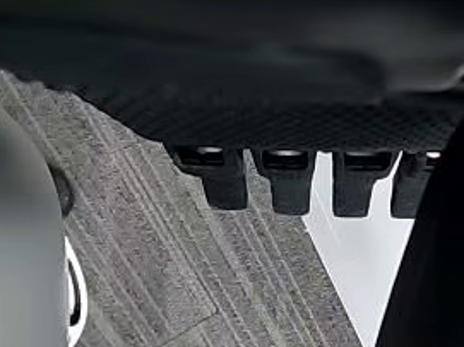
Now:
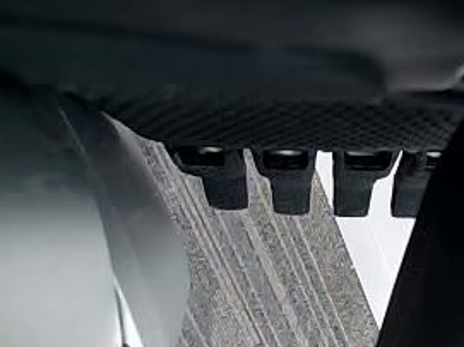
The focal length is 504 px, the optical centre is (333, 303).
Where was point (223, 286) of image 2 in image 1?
[174, 257]
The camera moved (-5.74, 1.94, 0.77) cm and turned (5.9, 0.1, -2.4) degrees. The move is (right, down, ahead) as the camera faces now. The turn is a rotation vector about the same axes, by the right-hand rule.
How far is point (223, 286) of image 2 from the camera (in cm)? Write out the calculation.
In image 1: (174, 257)
Lens distortion: small
Without the rotation = (174, 257) rotated by (-5.9, -0.1, 2.4) degrees = (175, 302)
Disparity in x = 175 - 223 = -48 px
Pixels from centre = 175 - 333 = -158 px
Depth = (focal length · move right - pixels from centre · move ahead) / disparity = (504 · (-5.74) - (-158) · 0.77) / (-48) = (-2892.96 - (-121.66)) / (-48) = -2771.3 / (-48) = 57.7 cm
